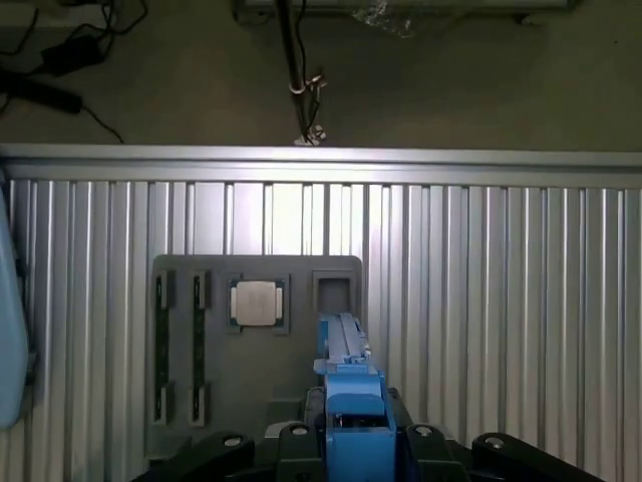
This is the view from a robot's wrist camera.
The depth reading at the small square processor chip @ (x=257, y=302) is 37.3 cm.
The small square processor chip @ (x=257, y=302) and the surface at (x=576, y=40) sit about 145.0 cm from each other.
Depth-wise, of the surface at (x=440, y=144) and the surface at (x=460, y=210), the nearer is the surface at (x=460, y=210).
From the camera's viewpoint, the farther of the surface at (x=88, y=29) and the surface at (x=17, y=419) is the surface at (x=88, y=29).
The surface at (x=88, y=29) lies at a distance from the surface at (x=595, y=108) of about 162.9 cm.
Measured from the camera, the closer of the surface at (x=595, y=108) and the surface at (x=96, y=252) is the surface at (x=96, y=252).
